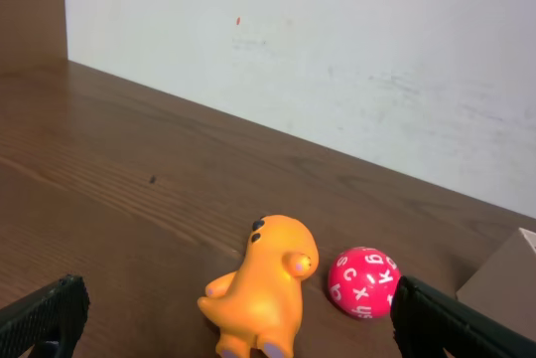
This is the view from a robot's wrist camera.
### which way in the cam pic up or down so the jaws face the orange toy
down

### How much space is there between your fingertips and the ball? Roughly is fine. Write numbers in words.
nine inches

### Before grasping the orange toy, should you move the gripper right? Yes or no?
yes

### How far must you still advance to be level with the orange toy? Roughly is fine. Write numbers in words.
four inches

